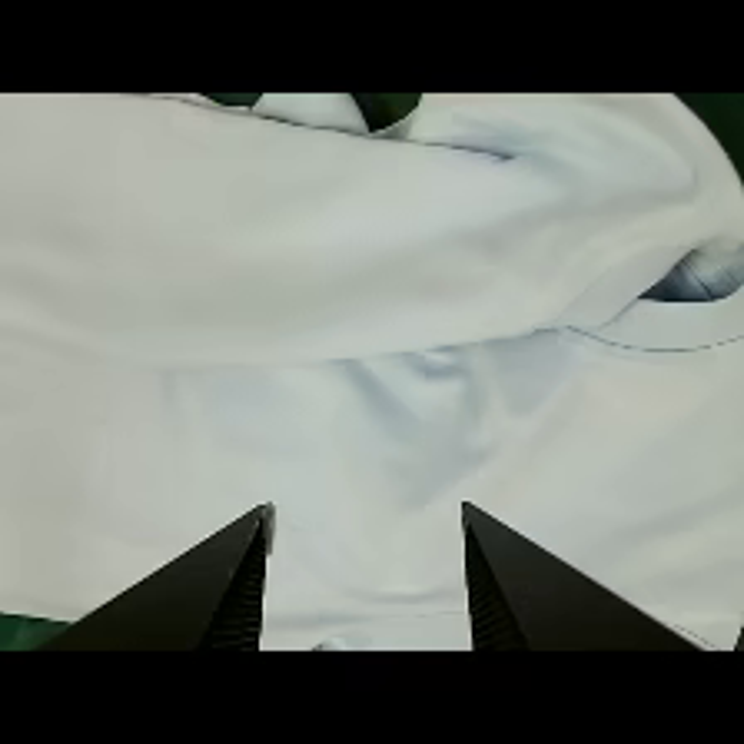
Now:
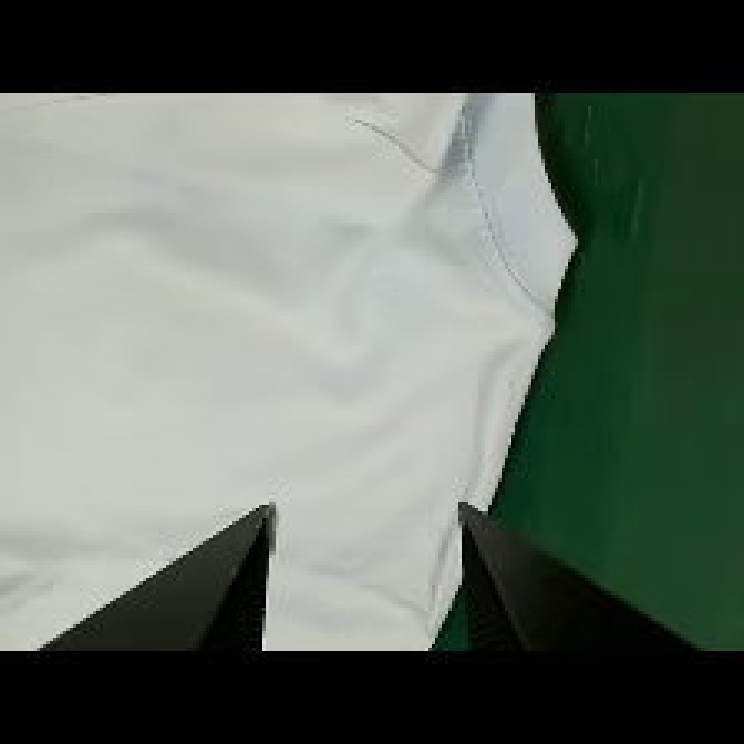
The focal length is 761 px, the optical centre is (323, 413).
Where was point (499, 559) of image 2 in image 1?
on the gripper
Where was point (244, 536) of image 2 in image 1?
on the gripper
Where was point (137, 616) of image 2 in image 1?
on the gripper
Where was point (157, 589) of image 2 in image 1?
on the gripper
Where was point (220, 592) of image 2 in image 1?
on the gripper
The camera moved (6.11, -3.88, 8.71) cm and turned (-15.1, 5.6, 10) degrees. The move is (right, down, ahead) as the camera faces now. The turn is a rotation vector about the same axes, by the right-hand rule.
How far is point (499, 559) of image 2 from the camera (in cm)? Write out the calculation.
In image 1: it moves with the camera, so can't triangulate
Depth ≈ 13.7 cm
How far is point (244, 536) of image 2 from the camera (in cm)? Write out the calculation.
In image 1: it moves with the camera, so can't triangulate
Depth ≈ 14.8 cm
